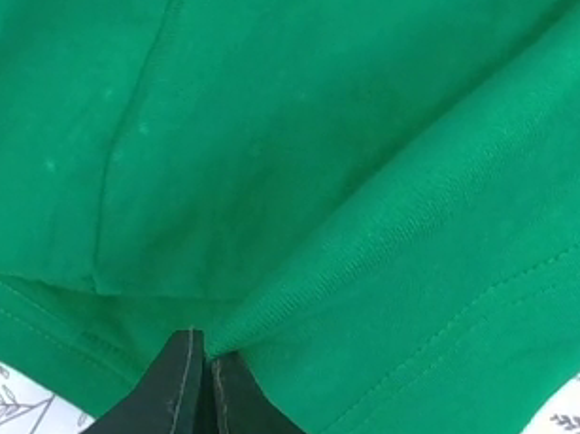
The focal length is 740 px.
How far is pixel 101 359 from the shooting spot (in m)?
0.214

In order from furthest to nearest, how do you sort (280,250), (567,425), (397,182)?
(567,425) → (280,250) → (397,182)

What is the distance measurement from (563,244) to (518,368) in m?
0.038

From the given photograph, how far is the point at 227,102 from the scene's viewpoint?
19.3cm

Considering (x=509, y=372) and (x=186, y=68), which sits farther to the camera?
(x=509, y=372)

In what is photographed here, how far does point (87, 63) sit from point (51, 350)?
3.37 inches

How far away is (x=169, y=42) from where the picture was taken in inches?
7.35

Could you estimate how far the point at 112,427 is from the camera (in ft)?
0.301

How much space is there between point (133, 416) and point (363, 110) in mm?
120

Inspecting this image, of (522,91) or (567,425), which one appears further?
(567,425)

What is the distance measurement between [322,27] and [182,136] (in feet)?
0.147

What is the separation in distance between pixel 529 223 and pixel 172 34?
0.336 feet

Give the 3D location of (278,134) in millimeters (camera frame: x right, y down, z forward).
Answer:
(-3, -21, 196)

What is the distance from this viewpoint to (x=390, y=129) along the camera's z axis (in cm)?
19.7

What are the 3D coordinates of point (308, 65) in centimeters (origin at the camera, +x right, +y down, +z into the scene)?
(0.4, -3.8, 19.2)

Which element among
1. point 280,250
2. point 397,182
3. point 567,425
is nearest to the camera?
point 397,182

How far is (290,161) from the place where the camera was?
7.81 inches

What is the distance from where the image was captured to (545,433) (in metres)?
0.228

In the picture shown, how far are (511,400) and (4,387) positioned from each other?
154 mm

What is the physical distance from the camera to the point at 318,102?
19.5 cm

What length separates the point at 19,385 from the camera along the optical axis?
0.225 metres

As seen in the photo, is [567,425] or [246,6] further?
[567,425]

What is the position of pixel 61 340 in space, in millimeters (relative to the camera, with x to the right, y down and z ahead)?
(-68, 37, 212)
